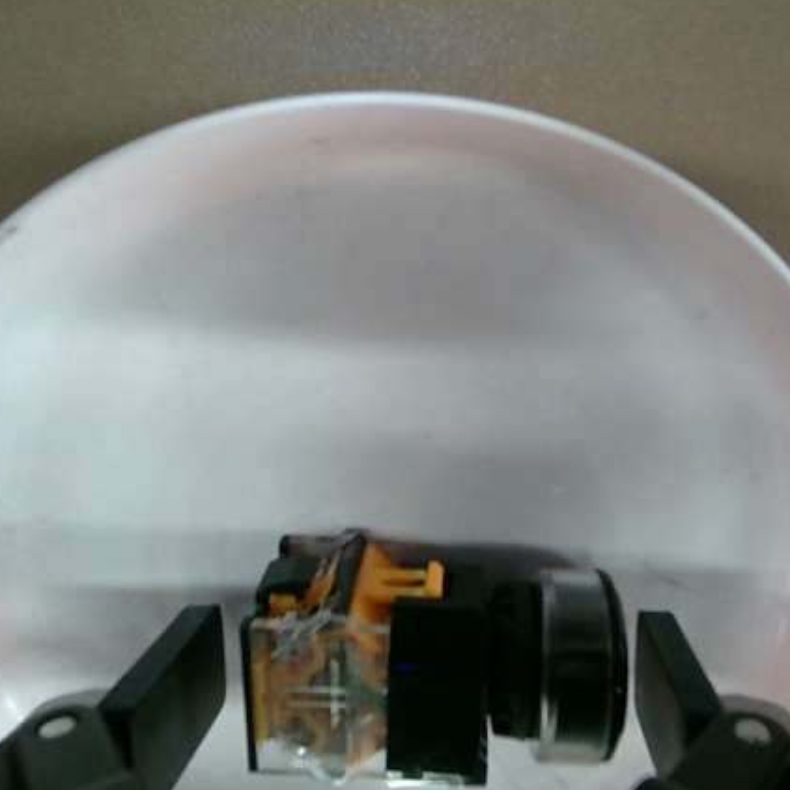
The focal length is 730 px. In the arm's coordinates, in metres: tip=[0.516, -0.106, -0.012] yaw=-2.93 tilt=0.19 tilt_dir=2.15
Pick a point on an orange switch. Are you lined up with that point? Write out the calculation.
Orange switch: at (378, 673)
Going straight down, the gripper lands at: (436, 630)
Gap right in the picture ≈ -0.010 m
Gap up in the picture ≈ 0.019 m (as if seen from straight overhead; perspective puts the point's pixel below the landing spot)
Picture right, in the arm's axes = (cos(yaw), sin(yaw)) = (cos(-2.93), sin(-2.93)) = (-0.978, -0.210)
Picture up, in the arm's axes = (-sin(yaw), cos(yaw)) = (0.210, -0.978)
Move = gap right * picture right + gap up * picture up = -0.010 * (-0.978, -0.210) + 0.019 * (0.210, -0.978) = (0.014, -0.016) m
Goal = tip + move = (0.516, -0.106) + (0.014, -0.016) = (0.530, -0.122) m
Distance to move = sqrt(0.014^2 + (-0.016)^2) = 0.021 m
Lined up (within 0.02 m)? 0.021 >= 0.02, so no
